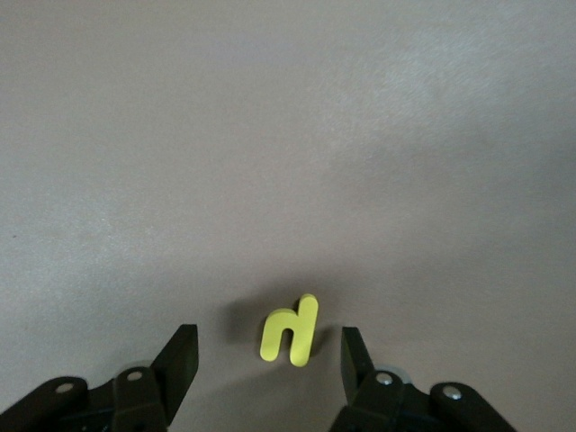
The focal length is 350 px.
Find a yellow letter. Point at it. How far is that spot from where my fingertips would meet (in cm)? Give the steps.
Where the fingertips would meet: at (268, 351), depth ≈ 16.4 cm
Yellow letter: at (283, 319), depth ≈ 16.3 cm
Forward = object depth − fingertip depth = 16.3 − 16.4 = -0.1 cm
Right of the fingertips ≈ 0.7 cm
Down from the fingertips ≈ -1.5 cm
Straight-line distance = √(forward² + right² + down²) = √((-0.1)² + 0.7² + (-1.5)²) = 1.7 cm
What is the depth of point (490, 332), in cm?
16.9
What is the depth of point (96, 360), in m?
0.173
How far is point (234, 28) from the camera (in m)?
0.164
